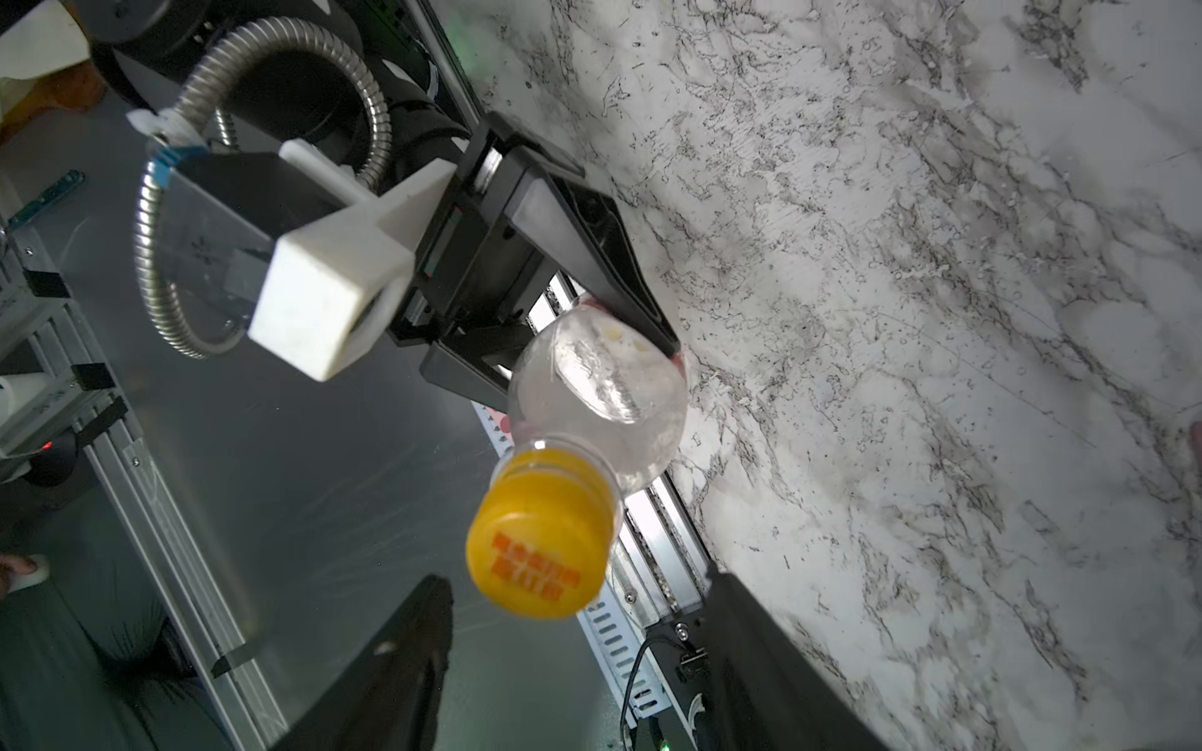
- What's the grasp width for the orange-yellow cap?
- about 2.9 centimetres
